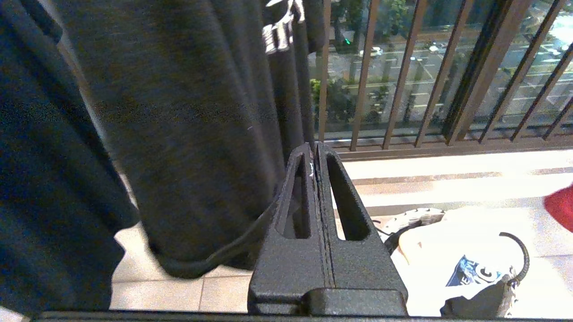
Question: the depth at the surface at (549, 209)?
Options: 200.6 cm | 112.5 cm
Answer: 112.5 cm

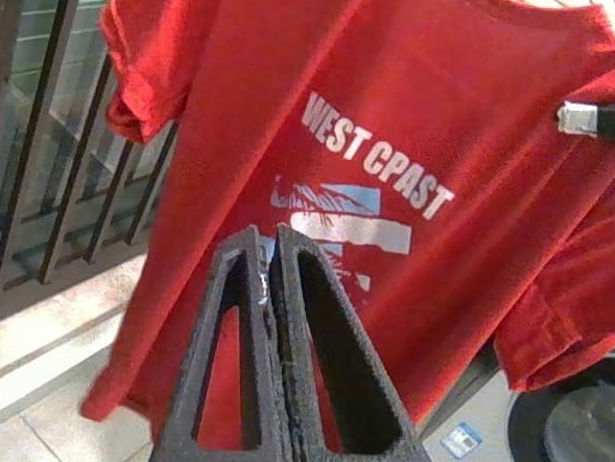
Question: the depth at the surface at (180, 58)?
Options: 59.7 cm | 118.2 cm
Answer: 59.7 cm

